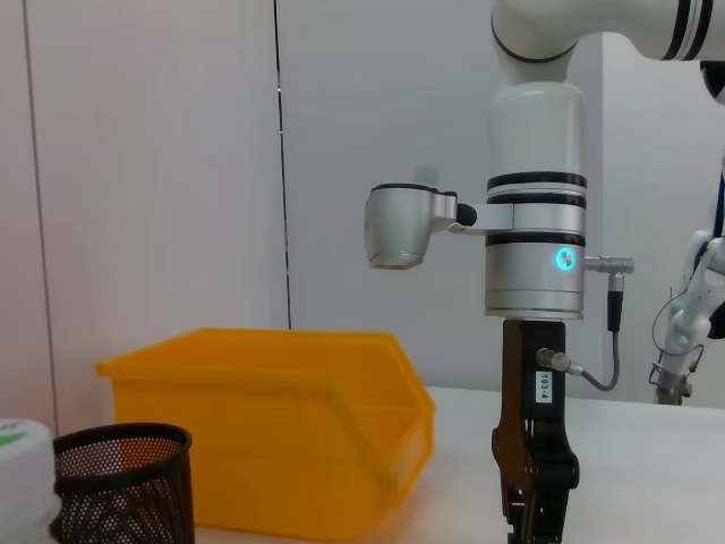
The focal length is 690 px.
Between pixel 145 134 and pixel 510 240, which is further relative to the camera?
pixel 145 134

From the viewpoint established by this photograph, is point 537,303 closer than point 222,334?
Yes

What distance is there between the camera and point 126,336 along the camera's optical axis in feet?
2.124

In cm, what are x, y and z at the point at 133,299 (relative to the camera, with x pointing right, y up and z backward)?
(-21.0, -2.3, -65.6)

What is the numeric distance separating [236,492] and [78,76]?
0.378 metres

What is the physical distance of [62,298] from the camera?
22.85 inches

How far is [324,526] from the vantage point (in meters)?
0.460

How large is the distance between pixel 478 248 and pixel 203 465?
1.531ft

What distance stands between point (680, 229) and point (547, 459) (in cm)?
206.7

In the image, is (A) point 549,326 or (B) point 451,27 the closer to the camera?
(A) point 549,326

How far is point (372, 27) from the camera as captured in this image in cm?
86.7

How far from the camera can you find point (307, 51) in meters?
0.900

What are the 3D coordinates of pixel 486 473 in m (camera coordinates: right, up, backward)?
(0.109, -0.165, -0.576)

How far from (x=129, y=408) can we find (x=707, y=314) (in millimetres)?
1684

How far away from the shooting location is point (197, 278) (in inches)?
29.50

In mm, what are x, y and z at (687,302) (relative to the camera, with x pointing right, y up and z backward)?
(866, -71, -1821)

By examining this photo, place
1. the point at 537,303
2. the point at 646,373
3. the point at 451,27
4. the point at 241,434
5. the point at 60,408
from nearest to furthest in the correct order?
the point at 537,303 < the point at 241,434 < the point at 60,408 < the point at 451,27 < the point at 646,373

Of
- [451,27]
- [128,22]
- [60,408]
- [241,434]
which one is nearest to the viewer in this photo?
[241,434]

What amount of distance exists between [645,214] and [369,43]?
1.642 metres

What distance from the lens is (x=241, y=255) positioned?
2.728 feet

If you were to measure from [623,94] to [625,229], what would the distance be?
1.418ft

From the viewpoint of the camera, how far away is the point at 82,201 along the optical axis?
0.601 m

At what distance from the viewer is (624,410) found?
72.9cm
